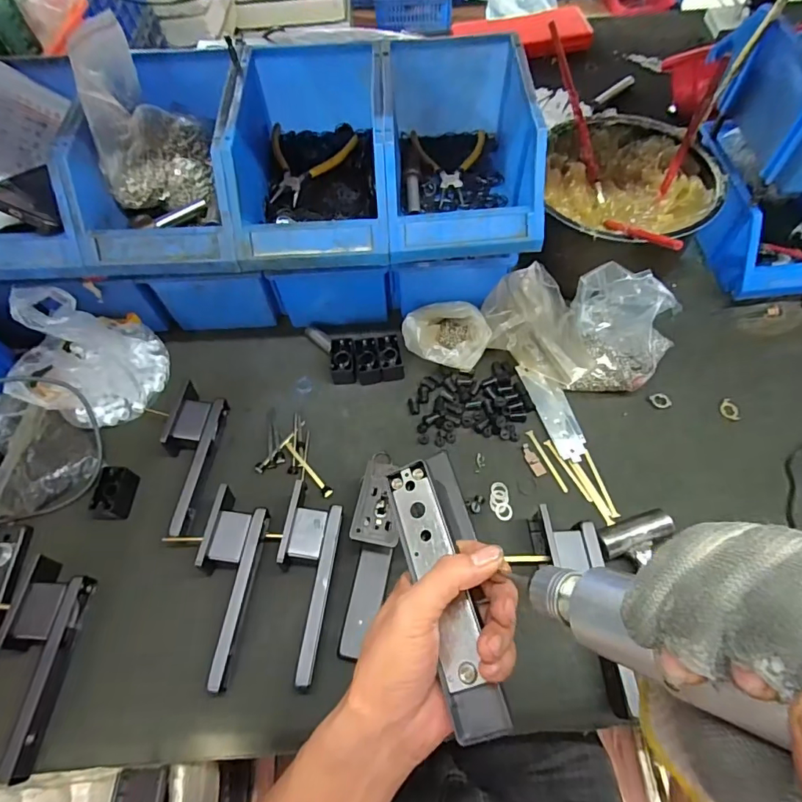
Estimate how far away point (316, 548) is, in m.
0.455
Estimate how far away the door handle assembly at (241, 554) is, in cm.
48.2
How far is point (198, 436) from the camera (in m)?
0.532
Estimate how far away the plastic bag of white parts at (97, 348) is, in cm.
55.6
